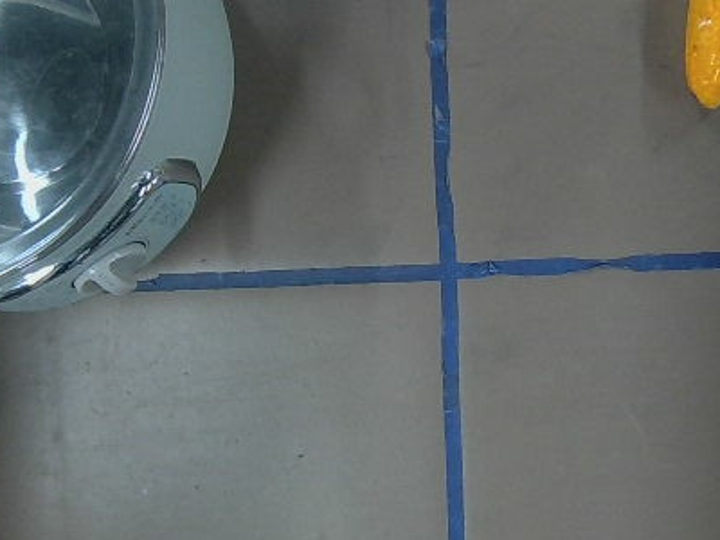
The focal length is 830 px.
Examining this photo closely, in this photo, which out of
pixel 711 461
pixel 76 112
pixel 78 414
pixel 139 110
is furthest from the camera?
pixel 78 414

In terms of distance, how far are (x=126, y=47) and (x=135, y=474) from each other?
259 millimetres

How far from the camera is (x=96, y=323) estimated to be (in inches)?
20.26

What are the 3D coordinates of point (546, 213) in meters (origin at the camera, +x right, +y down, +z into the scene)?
(0.110, -0.033, 0.486)

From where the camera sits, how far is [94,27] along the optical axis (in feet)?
1.45

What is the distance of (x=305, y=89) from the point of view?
1.632 ft

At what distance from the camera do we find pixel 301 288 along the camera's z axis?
502mm

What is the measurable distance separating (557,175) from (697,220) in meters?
0.09

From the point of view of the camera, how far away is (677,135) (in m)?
0.48

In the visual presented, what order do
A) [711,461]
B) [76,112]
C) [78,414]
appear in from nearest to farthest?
[76,112]
[711,461]
[78,414]

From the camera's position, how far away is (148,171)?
0.40 m

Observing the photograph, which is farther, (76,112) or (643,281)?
(643,281)

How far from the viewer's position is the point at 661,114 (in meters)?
0.48

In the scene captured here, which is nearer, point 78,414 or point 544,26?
point 544,26

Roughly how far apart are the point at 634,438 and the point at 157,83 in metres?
0.33

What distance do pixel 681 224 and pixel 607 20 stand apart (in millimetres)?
125

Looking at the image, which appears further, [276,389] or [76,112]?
[276,389]

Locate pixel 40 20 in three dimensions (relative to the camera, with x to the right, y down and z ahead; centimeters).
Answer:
(-16.0, -12.5, 43.7)

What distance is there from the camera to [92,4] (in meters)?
0.44

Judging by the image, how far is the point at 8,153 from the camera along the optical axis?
43.3cm

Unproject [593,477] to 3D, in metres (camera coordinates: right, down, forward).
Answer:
(0.141, 0.125, 0.488)

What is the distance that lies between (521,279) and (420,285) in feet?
0.20

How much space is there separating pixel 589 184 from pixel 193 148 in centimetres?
22.5
